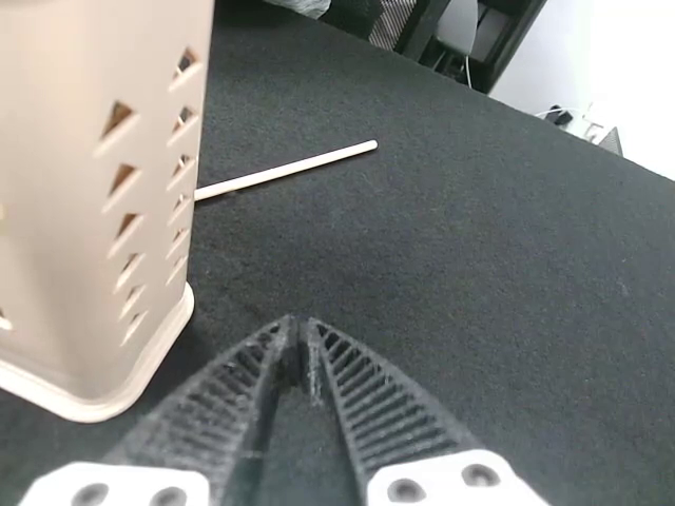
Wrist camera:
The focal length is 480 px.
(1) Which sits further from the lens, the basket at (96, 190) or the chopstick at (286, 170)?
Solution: chopstick
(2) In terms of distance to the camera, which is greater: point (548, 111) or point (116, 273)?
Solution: point (548, 111)
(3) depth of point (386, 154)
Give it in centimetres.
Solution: 31.8
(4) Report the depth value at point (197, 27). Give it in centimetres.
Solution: 10.6
